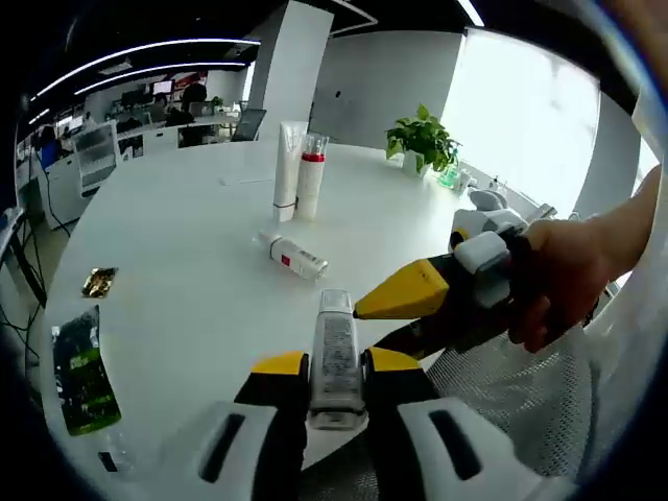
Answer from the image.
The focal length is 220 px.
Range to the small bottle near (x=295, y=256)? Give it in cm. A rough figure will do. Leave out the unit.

29

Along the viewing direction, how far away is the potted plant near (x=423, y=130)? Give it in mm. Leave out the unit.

888

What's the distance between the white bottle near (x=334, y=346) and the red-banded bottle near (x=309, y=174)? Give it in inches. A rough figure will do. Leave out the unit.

13

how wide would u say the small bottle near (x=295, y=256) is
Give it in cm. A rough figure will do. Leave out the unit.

4

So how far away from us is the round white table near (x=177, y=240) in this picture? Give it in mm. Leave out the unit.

297

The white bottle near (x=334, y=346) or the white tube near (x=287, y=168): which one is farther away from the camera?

white tube

